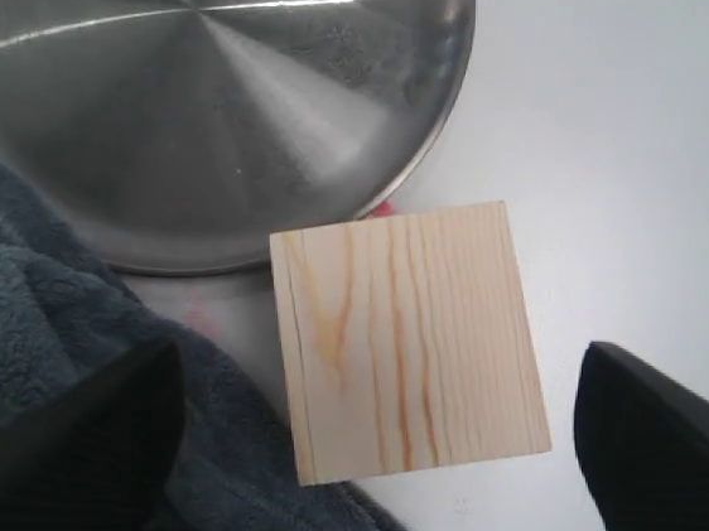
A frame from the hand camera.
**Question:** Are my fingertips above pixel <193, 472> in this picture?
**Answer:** Yes.

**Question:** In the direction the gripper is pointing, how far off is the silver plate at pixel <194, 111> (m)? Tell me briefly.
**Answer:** 0.191 meters ahead.

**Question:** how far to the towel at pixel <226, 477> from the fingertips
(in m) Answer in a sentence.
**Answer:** I'd put it at 0.145 meters.

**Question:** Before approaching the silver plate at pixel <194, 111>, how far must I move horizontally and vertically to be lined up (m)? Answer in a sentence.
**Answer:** The offset is 0.081 meters to the left and 0.030 meters up.

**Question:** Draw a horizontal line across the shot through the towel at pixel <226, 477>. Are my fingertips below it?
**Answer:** No.

